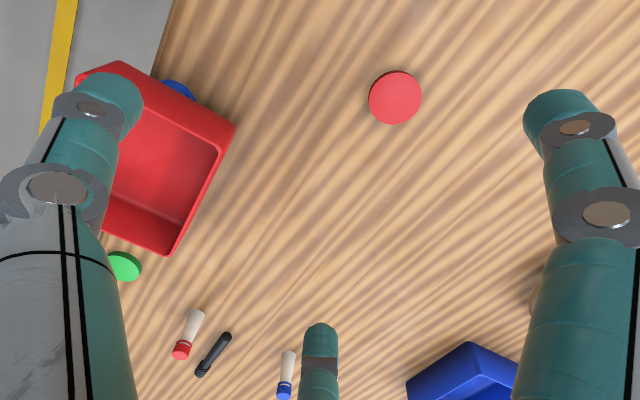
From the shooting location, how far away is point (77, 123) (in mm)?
84

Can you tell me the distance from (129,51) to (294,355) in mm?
991

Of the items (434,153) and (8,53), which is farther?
(8,53)

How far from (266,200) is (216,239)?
84 mm

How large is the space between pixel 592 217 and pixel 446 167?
0.894 ft

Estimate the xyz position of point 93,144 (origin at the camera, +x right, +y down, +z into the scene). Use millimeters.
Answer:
(-55, -13, 82)

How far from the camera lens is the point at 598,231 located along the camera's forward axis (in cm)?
6.3

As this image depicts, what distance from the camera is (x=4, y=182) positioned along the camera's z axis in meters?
0.063

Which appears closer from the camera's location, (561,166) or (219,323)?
(561,166)

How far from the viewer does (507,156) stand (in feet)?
1.041

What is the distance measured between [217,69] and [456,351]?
46.6cm

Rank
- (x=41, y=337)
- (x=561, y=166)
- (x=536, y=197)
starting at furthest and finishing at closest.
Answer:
(x=536, y=197), (x=561, y=166), (x=41, y=337)

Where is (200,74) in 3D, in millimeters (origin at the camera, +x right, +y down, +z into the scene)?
(-102, -107, 289)

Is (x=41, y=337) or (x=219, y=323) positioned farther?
(x=219, y=323)

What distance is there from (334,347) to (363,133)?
19.9cm

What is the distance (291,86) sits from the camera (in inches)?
11.44

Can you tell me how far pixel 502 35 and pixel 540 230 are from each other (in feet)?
0.693

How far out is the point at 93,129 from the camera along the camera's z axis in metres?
0.085

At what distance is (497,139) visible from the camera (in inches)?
12.14

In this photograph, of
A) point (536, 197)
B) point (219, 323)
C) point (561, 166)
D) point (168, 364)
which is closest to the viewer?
point (561, 166)

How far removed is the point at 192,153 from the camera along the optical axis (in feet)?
1.037

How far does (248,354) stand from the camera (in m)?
0.515

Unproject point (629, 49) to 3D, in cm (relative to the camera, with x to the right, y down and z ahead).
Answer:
(24.1, -11.7, 26.3)
